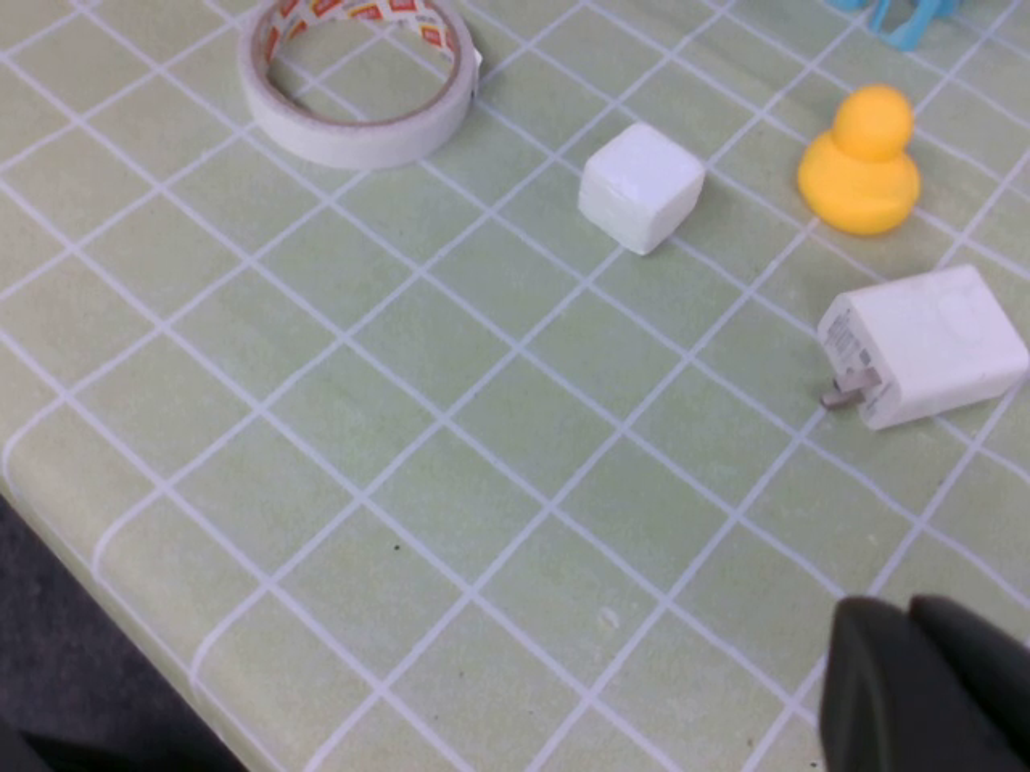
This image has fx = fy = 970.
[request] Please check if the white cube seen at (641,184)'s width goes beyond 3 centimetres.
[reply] yep
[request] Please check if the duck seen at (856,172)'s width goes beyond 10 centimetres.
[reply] nope
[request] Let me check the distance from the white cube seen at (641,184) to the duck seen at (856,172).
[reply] 8.8 centimetres
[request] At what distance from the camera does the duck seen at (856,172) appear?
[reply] 38.4 centimetres
